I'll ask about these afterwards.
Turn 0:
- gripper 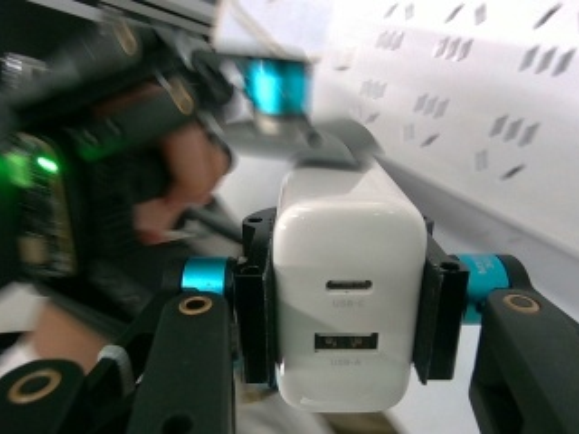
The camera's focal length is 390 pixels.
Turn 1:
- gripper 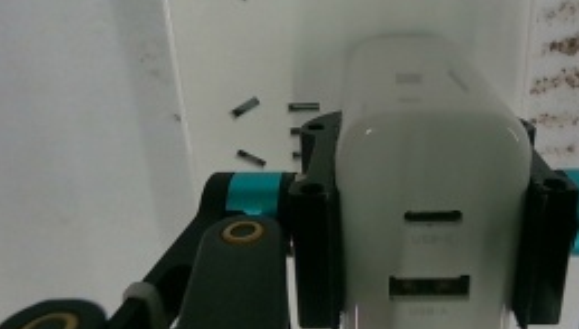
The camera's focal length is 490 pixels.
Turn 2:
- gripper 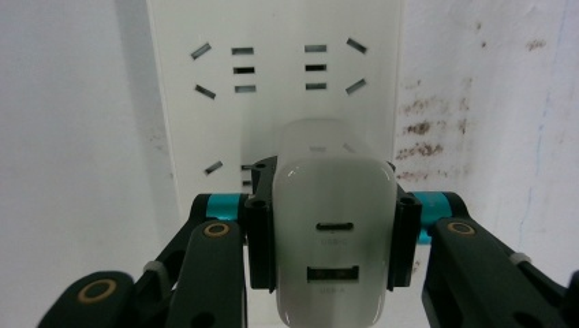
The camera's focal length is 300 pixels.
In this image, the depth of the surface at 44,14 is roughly 123 mm.
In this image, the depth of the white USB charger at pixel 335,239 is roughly 76 mm.
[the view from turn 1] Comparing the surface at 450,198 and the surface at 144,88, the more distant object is the surface at 144,88.
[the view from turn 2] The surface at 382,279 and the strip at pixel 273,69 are 75 mm apart.
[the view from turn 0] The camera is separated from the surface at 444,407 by 189 mm.
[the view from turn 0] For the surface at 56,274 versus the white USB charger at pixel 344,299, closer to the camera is the white USB charger at pixel 344,299.
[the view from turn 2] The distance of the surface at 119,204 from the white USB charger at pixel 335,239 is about 120 mm.
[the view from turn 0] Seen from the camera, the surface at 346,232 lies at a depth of 74 mm.
